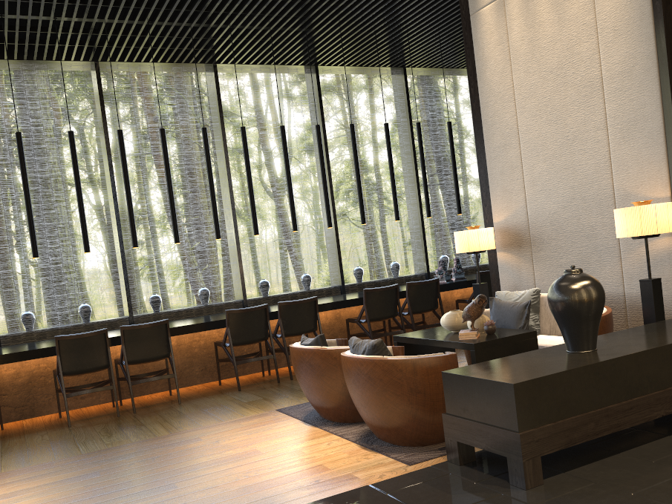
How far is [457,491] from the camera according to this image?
3.21 m

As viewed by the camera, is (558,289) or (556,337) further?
(556,337)

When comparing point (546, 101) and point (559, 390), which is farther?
point (546, 101)

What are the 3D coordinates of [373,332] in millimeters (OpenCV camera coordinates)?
(441, 956, 7792)

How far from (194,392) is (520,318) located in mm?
3410

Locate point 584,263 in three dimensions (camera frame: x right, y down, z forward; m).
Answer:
(2.09, 0.10, 5.57)

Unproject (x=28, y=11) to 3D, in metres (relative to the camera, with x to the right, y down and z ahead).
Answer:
(-2.96, -2.31, 6.41)

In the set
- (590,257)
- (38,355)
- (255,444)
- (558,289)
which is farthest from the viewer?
(38,355)

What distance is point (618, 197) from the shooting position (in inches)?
205

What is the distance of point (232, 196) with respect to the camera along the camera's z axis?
28.8ft

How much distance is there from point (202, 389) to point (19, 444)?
1975 millimetres

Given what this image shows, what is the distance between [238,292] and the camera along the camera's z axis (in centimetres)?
879

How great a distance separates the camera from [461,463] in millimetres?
3569

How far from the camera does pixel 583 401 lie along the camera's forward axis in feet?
11.0

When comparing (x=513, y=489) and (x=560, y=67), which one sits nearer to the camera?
(x=513, y=489)

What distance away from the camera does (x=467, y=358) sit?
5.84 m

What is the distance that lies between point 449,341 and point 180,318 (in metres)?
4.63

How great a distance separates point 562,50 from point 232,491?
14.3 feet

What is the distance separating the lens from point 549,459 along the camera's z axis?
350cm

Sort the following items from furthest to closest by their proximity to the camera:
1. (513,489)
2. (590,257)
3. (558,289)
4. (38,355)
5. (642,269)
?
(38,355) → (590,257) → (642,269) → (558,289) → (513,489)

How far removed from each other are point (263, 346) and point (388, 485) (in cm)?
432

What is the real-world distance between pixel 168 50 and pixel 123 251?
2.64 meters

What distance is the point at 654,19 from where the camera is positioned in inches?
190
